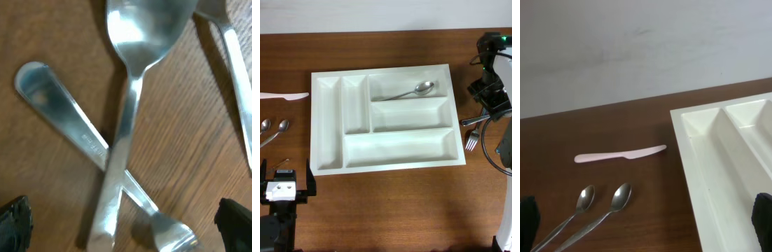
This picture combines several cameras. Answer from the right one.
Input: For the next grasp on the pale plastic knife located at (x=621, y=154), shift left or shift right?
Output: left
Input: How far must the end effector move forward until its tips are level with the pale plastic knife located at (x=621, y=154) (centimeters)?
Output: Approx. 28.2cm.
